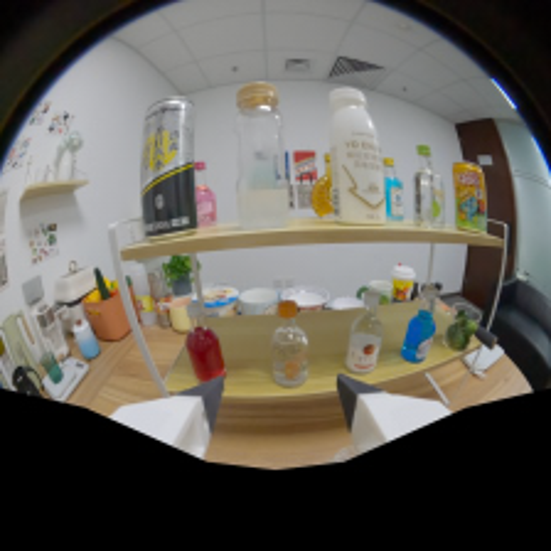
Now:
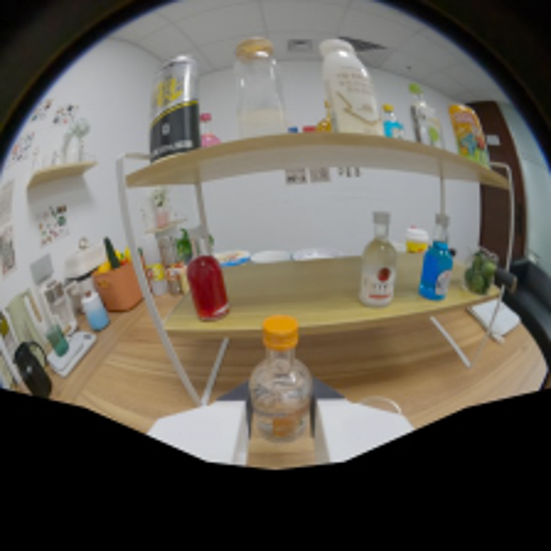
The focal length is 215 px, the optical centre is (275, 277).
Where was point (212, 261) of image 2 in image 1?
[210, 335]
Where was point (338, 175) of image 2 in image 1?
hidden
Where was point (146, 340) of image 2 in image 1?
[138, 376]
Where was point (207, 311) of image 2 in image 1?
[206, 377]
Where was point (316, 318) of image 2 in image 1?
[305, 386]
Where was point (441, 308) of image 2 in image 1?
[421, 370]
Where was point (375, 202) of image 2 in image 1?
hidden
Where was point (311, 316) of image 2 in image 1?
[301, 383]
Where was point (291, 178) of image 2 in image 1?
hidden
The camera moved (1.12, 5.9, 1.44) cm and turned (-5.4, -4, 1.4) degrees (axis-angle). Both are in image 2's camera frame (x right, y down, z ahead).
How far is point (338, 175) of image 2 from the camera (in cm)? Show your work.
Same point in image 1: hidden, so can't triangulate
Depth: about 177.6 cm
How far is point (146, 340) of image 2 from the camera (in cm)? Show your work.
Same point in image 1: (138, 376)
Lens distortion: too large to triangulate
Depth: about 44.5 cm
